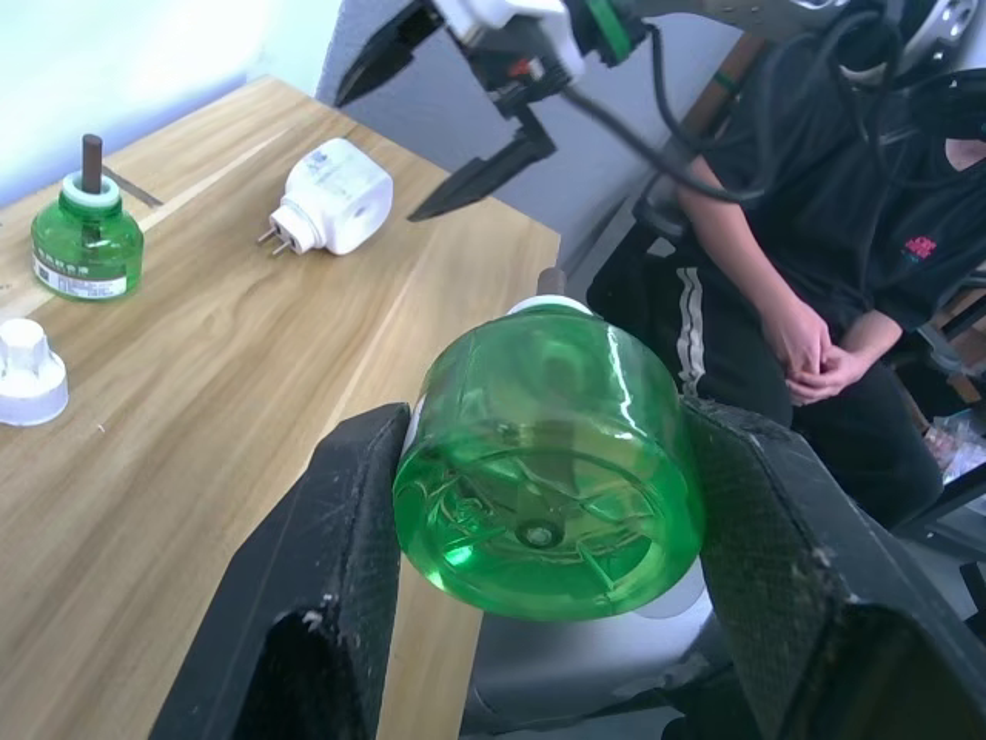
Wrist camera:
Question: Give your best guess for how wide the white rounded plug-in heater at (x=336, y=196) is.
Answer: 6.4 cm.

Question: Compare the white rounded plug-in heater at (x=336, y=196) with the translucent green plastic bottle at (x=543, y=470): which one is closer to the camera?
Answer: The translucent green plastic bottle.

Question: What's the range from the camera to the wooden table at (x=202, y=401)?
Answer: 29.0 cm.

